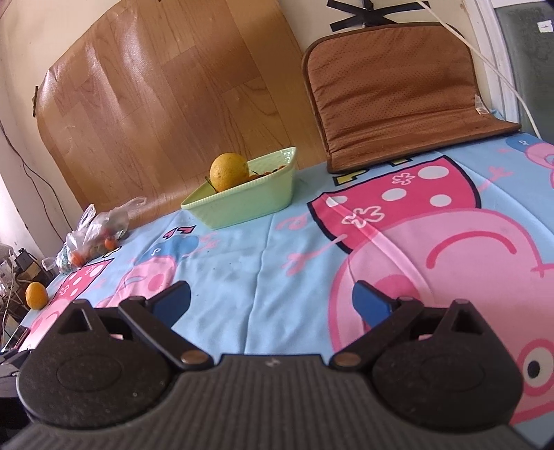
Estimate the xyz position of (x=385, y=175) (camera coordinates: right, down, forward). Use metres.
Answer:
(0.151, -0.060, 0.310)

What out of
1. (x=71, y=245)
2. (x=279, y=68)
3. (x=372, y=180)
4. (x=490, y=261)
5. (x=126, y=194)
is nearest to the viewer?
(x=490, y=261)

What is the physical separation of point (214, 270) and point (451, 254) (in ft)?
0.751

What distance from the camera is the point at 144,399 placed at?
3.9cm

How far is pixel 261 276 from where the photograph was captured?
0.761ft

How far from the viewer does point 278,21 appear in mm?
367

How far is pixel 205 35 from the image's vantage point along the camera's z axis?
395 millimetres

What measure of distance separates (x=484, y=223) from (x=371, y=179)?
0.173 meters

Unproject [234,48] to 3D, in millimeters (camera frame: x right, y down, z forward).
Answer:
(-67, -328, 406)

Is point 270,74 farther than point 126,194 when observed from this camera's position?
No

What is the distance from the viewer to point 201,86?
45.5 cm

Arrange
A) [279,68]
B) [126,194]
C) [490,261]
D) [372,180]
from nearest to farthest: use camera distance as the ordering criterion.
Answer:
[490,261]
[372,180]
[279,68]
[126,194]

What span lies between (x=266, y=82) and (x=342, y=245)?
376mm

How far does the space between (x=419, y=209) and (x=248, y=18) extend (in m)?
0.434

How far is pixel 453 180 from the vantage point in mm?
233

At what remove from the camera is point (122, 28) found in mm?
392

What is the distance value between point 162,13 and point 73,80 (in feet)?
1.011

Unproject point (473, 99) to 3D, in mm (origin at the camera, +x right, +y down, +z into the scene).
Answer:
(432, -260, 374)

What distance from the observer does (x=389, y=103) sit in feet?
1.395

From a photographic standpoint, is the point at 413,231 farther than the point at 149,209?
No

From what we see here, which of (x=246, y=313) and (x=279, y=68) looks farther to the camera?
(x=279, y=68)

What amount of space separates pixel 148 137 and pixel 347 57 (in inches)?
18.19

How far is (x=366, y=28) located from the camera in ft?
1.191
